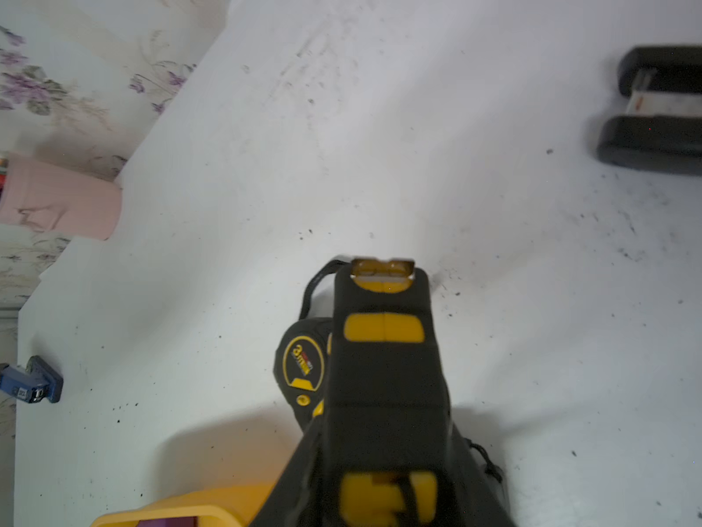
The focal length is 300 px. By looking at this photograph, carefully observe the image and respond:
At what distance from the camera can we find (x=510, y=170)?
18.4cm

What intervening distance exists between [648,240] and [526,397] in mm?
102

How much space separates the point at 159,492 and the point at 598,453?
0.41 m

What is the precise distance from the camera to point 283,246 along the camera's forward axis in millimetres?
288

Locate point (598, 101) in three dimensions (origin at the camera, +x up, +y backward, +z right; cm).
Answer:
(8.9, -16.2, 14.7)

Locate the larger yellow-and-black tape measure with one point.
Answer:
[385, 365]

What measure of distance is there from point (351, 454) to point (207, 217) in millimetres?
354

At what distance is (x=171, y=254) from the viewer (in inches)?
15.61

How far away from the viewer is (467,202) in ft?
0.65

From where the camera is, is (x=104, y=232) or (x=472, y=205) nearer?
(x=472, y=205)

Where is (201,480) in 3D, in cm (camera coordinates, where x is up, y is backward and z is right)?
(-20.1, -30.8, -14.6)

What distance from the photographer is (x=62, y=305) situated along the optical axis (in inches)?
22.53

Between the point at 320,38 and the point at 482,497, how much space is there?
1.171 feet

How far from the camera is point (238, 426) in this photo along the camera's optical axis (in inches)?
11.42

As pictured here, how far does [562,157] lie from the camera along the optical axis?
16.9 cm

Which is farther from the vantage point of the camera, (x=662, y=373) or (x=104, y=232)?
(x=104, y=232)

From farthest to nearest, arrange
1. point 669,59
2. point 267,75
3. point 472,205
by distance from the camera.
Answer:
point 267,75 > point 472,205 > point 669,59

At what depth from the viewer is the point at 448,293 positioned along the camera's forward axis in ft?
0.64
